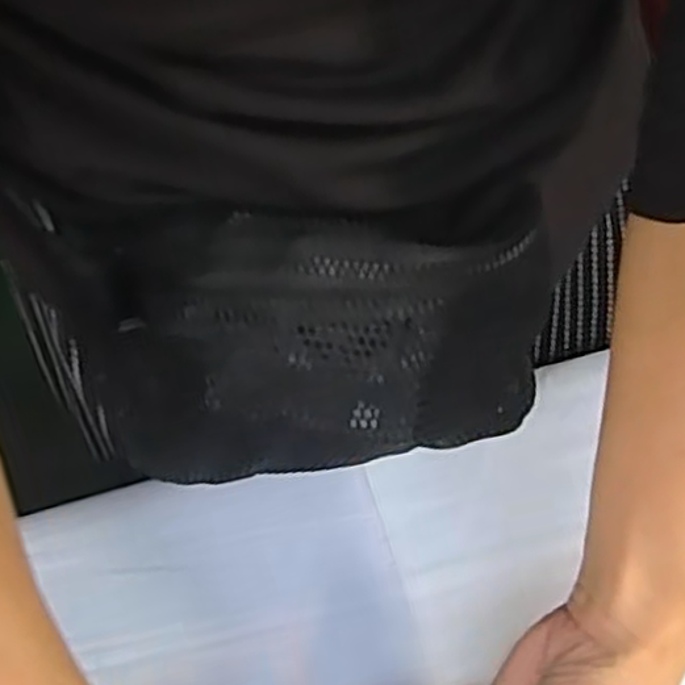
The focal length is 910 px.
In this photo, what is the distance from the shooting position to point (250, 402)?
0.337 metres

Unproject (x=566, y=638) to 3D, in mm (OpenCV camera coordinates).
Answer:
(79, 104, 304)

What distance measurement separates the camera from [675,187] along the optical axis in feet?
0.941

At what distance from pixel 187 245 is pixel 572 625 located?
191mm

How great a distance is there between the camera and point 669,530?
0.928 ft

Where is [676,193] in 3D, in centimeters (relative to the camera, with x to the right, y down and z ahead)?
(10.5, -4.5, 28.6)

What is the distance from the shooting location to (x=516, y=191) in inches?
13.64

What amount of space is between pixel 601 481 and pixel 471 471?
11.9 cm

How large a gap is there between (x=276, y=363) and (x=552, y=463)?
156 millimetres

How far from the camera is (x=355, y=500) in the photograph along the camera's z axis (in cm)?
42.5

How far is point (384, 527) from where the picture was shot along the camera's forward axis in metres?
0.418

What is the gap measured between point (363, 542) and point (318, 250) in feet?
0.512

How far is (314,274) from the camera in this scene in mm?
315

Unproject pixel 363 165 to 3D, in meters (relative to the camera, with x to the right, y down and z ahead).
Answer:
(0.009, -0.058, 0.323)

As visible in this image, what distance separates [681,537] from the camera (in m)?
0.282

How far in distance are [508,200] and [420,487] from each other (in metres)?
0.147

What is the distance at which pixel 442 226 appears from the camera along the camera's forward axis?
0.350 meters

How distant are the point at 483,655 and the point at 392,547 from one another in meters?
0.065
